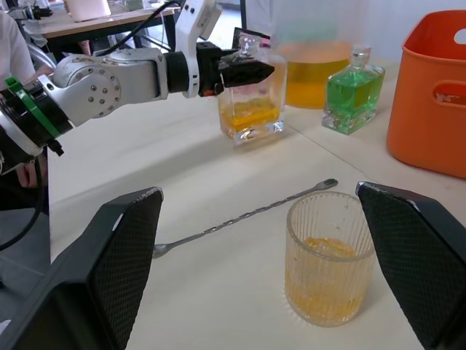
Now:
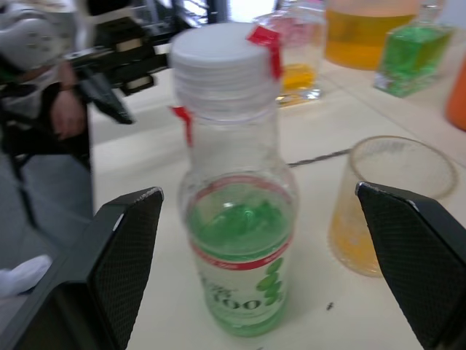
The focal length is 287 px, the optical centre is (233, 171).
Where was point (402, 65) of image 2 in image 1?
[344, 106]
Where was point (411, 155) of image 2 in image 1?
[347, 208]
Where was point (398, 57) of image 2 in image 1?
[340, 99]
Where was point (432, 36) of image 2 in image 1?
[366, 79]
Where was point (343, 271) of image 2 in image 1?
[301, 324]
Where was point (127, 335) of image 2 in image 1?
on the gripper
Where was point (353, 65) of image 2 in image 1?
[303, 105]
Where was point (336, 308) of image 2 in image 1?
out of view
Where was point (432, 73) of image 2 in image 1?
[373, 109]
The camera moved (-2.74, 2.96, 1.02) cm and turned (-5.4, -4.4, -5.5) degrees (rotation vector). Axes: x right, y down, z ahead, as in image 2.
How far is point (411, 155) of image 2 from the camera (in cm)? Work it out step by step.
Same point in image 1: (347, 208)
Lens distortion: small
With the camera's turn undone = (347, 208) rotated by (5.4, 4.4, 5.5) degrees = (369, 194)
Parallax in x = 369 - 411 = -42 px
Pixels from centre = 369 - 233 = 136 px
Depth = (focal length * move right - pixels from centre * move ahead) / parallax = (287 * (-2.74) - 136 * 1.02) / (-42) = (-786.38 - 138.72) / (-42) = -925.1 / (-42) = 22.0 cm
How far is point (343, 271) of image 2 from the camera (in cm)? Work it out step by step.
Same point in image 1: (301, 324)
Lens distortion: small
With the camera's turn undone = (301, 324) rotated by (5.4, 4.4, 5.5) degrees = (308, 300)
Parallax in x = 308 - 343 = -35 px
Pixels from centre = 308 - 233 = 75 px
Depth = (focal length * move right - pixels from centre * move ahead) / parallax = (287 * (-2.74) - 75 * 1.02) / (-35) = (-786.38 - 76.5) / (-35) = -862.88 / (-35) = 24.7 cm
